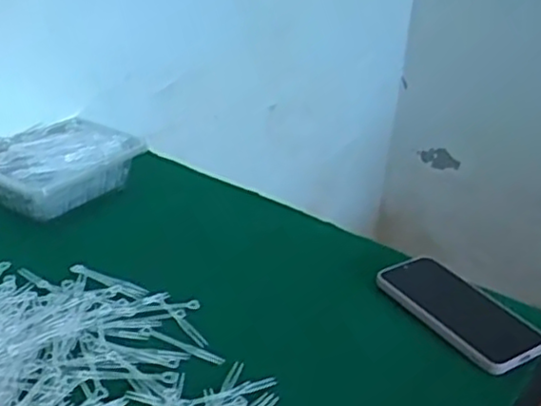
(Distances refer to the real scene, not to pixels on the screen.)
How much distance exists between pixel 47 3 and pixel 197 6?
0.234 metres

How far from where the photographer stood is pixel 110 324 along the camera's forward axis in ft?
2.046

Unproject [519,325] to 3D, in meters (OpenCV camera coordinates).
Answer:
(0.225, 0.111, 0.642)

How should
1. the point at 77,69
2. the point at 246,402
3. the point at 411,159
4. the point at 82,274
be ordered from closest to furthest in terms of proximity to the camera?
the point at 246,402 → the point at 82,274 → the point at 77,69 → the point at 411,159

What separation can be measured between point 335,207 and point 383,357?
3.101 feet

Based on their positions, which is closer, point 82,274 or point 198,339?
point 198,339

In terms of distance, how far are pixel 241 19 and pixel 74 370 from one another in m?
0.755

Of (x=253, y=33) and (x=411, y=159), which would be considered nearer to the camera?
(x=253, y=33)

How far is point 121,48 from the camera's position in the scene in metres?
1.137

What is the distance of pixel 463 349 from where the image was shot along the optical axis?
61.6cm

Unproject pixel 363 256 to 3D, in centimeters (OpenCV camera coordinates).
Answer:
(9.5, 5.5, 72.4)

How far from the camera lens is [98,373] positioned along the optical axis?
570 mm

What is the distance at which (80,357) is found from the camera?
58.5 centimetres

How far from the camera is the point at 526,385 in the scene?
595 mm

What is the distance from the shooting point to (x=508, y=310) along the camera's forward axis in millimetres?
660

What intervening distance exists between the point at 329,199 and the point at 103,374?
1.041m

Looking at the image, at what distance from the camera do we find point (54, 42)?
110.0 cm

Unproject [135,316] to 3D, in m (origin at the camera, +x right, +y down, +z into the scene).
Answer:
(-0.123, 0.103, 0.637)

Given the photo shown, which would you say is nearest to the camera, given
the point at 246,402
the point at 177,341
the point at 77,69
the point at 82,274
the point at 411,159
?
the point at 246,402

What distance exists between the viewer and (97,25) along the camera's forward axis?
110.8 centimetres

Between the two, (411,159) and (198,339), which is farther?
(411,159)

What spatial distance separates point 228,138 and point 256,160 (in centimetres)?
7.9

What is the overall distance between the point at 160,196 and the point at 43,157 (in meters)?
0.135
